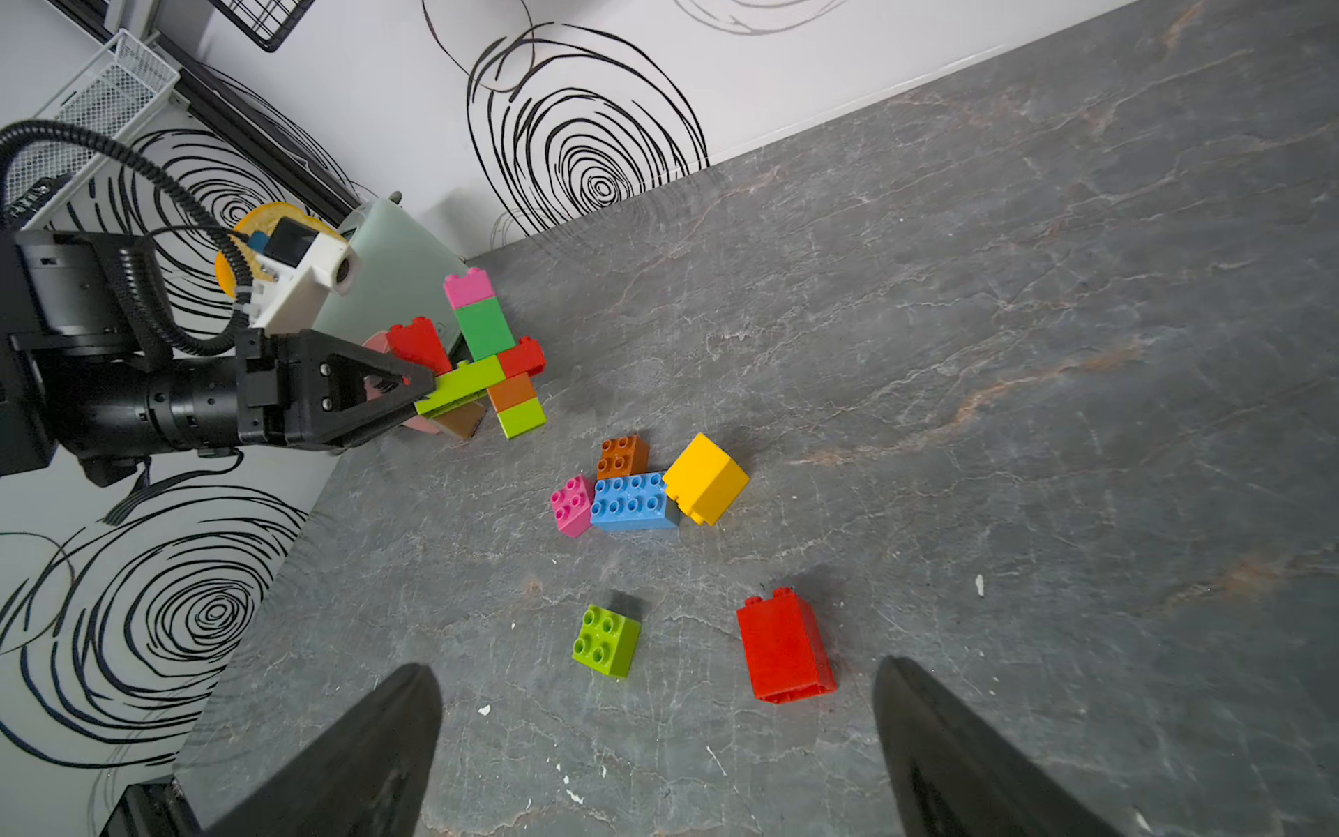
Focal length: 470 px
[request] Can you tell whether the yellow brick at <704, 478> is broader than 9.1 cm?
[reply] no
[request] Depth estimate for the pink square brick at <574, 498>, please. In cm, please. A rough figure will do.
[reply] Roughly 35 cm from the viewpoint.
